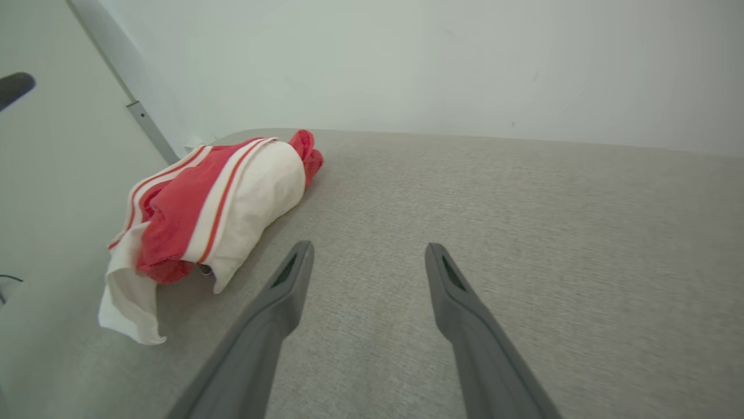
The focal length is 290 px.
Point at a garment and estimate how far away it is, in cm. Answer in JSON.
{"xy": [215, 204], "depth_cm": 21.1}
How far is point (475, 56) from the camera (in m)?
0.515
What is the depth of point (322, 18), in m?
0.599
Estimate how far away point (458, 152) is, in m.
0.328
